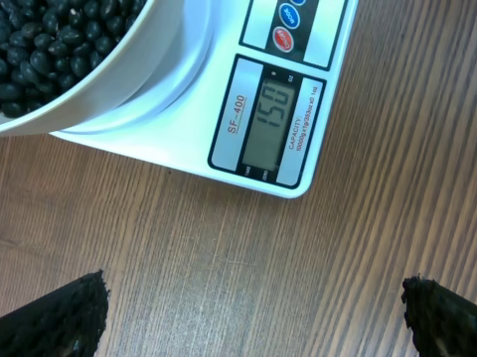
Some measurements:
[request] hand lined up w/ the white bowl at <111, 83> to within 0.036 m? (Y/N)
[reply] N
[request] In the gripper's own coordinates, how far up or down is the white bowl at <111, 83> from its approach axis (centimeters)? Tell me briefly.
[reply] Move 5 cm up.
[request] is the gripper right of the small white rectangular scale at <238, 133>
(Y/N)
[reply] Y
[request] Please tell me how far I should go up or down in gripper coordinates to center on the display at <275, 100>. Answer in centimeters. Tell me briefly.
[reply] Go 3 cm up.
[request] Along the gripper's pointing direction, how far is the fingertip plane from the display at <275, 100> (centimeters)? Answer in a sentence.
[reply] Only counting the approach direction, the display at <275, 100> is forward of the fingertip plane by 12 cm.
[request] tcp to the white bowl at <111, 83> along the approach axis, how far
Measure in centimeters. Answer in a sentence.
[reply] The forward offset of the white bowl at <111, 83> from the gripper's fingertips along the tool axis is 5 cm.
